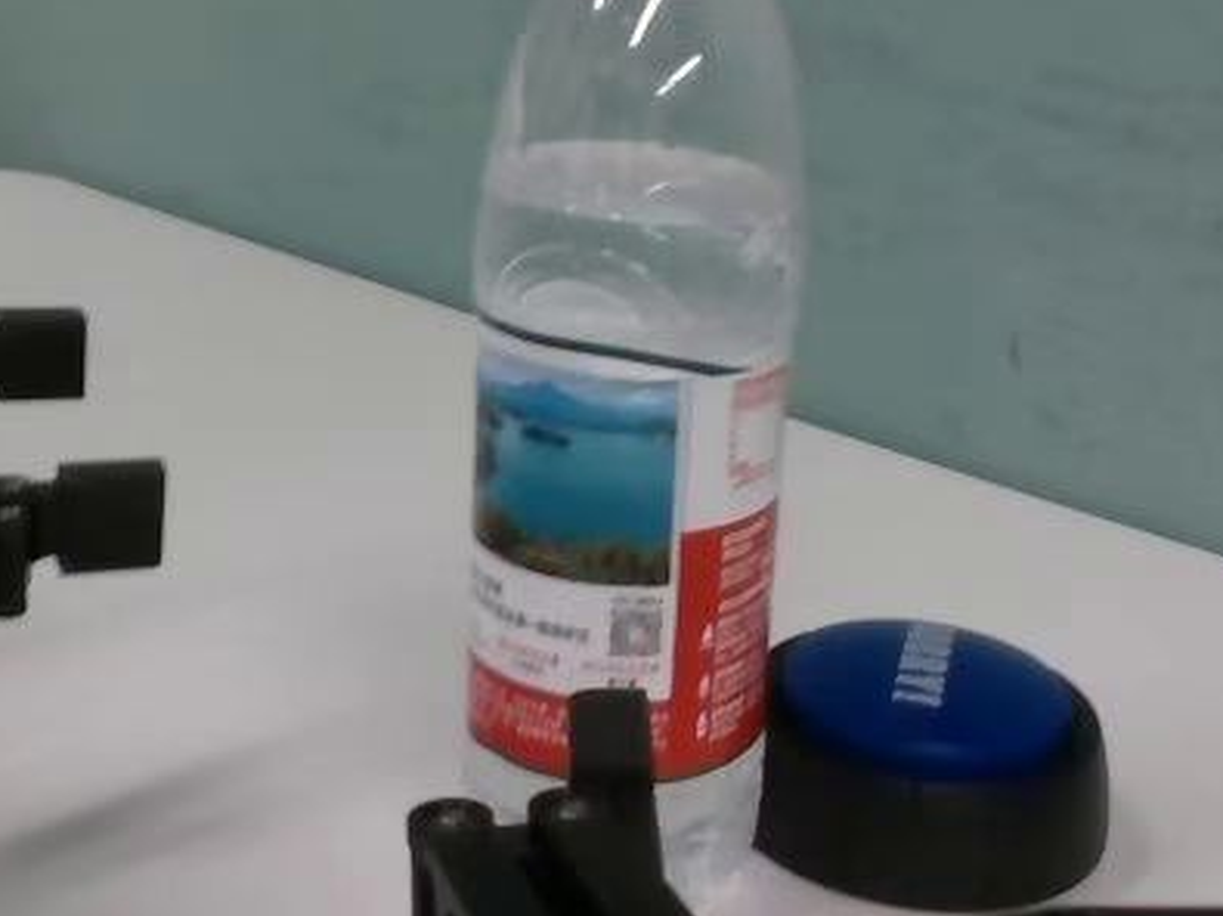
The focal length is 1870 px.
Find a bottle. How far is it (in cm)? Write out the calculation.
Position in the image: (639, 211)
Opposite edges: (480, 326), (793, 330)
Apparent size = sqrt((793 - 480)^2 + (330 - 326)^2) = 313 px
Actual size ≈ 5.9 cm
Distance = focal length * actual size / apparent size = 1870 * 5.9 / 313 = 35.2 cm
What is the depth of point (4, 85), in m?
1.046
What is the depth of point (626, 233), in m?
0.333
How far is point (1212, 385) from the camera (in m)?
0.586
